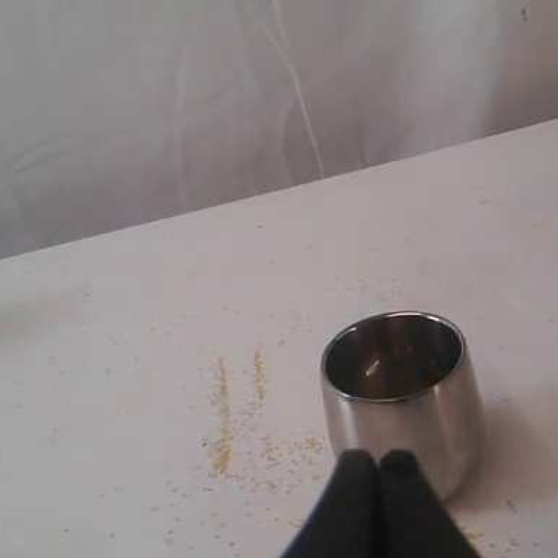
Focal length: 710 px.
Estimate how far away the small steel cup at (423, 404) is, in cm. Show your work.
Real size ≈ 7.2 cm
Edge pixels: (326, 420), (480, 396)
Size in pixels = √((480 − 326)² + (420 − 396)²) = 156 px
Distance from the camera = focal length × real size ÷ size in pixels = 710 × 7.2 ÷ 156 = 32.8 cm
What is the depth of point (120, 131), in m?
0.74
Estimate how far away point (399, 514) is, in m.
0.09
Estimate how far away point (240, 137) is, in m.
0.76
